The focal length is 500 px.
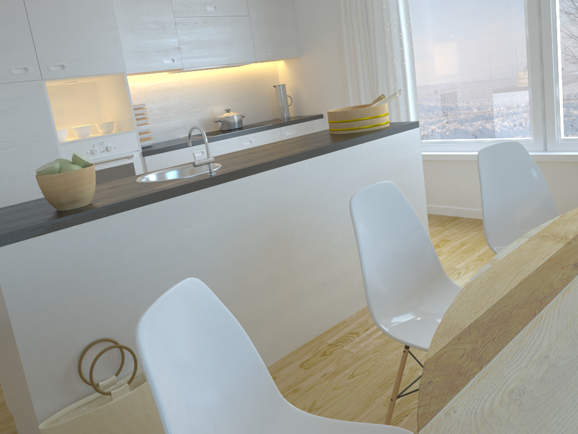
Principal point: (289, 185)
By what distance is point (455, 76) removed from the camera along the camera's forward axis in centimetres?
405

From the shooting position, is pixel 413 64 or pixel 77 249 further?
pixel 413 64

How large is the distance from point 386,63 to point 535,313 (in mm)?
3487

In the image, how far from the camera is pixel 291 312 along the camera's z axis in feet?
8.04

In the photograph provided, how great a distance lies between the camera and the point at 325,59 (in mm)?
4892

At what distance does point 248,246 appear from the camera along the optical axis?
2.25 m

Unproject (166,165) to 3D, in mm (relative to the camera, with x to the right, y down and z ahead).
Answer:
(-969, -154, 3942)

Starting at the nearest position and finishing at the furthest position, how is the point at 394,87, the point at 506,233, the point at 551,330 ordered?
the point at 551,330 < the point at 506,233 < the point at 394,87

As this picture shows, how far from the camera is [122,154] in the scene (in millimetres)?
3719

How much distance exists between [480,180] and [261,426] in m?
1.42

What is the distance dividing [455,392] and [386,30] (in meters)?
3.78

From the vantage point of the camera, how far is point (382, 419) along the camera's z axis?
189 centimetres

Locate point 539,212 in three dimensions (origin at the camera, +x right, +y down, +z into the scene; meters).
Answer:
(1.11, 0.12, 2.22)

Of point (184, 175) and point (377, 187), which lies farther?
point (184, 175)

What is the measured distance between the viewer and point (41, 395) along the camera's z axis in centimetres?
169

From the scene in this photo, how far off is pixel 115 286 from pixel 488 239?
1.50 meters

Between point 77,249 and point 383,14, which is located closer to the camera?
point 77,249

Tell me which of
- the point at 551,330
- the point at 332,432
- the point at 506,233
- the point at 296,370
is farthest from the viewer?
the point at 296,370

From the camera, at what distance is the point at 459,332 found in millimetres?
1038

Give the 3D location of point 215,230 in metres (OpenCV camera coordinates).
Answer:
(-0.31, 0.19, 2.13)

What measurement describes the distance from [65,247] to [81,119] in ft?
8.59

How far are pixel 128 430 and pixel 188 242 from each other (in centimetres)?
71

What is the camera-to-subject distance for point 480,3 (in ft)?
12.4
